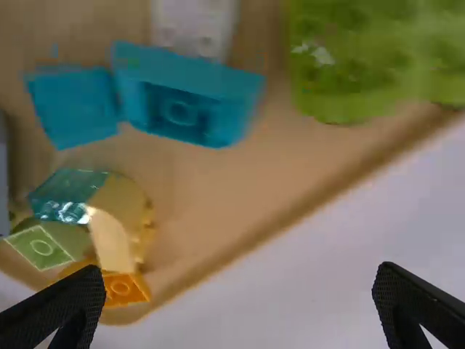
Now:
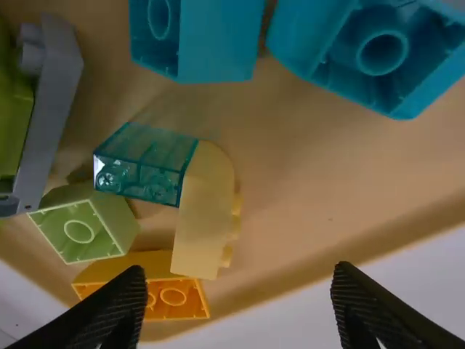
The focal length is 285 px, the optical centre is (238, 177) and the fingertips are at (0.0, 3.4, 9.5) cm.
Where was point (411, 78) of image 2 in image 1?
[208, 125]
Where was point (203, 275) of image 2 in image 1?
[125, 269]
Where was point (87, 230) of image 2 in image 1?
[47, 246]
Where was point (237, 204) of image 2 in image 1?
[145, 216]
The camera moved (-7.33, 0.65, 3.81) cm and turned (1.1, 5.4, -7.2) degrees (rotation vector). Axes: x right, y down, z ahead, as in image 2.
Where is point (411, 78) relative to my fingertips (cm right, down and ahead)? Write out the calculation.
Same point in image 1: (208, 125)
Lens distortion: small
Without the rotation = (208, 125) rotated by (-1.1, -5.4, 7.2) degrees = (187, 125)
Parallax in x = 187 − 411 = -224 px
Pixels from centre = 187 − 238 = -51 px
Depth = (focal length × move right − pixels from centre × move ahead) / parallax = (285 × (-7.33) − (-51) × 3.81) / (-224) = (-2089.05 − (-194.31)) / (-224) = -1894.74 / (-224) = 8.5 cm
Right of the camera = (x − centre x) × depth / focal length = (411 − 238) × 8.5 / 285 = 5.2 cm
Down from the camera = (y − centre y) × depth / focal length = (78 − 177) × 8.5 / 285 = -3.0 cm
From the fingertips = (right, down, depth) − fingertips = (5.2, -3.0, 8.5) − (0.0, 3.4, 9.5) = (5.2, -6.4, -1.0) cm
Between the fingers? no
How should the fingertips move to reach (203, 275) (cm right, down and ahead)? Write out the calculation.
Same point in image 1: (125, 269)
Lens distortion: small
Without the rotation = (125, 269) rotated by (-1.1, -5.4, 7.2) degrees = (80, 262)
Parallax in x = 80 − 203 = -123 px
Pixels from centre = 80 − 238 = -158 px
Depth = (focal length × move right − pixels from centre × move ahead) / parallax = (285 × (-7.33) − (-158) × 3.81) / (-123) = (-2089.05 − (-601.98)) / (-123) = -1487.07 / (-123) = 12.1 cm
Right of the camera = (x − centre x) × depth / focal length = (203 − 238) × 12.1 / 285 = -1.5 cm
Down from the camera = (y − centre y) × depth / focal length = (275 − 177) × 12.1 / 285 = 4.2 cm
From the fingertips = (right, down, depth) − fingertips = (-1.5, 4.2, 12.1) − (0.0, 3.4, 9.5) = (-1.5, 0.8, 2.6) cm
Between the fingers? no
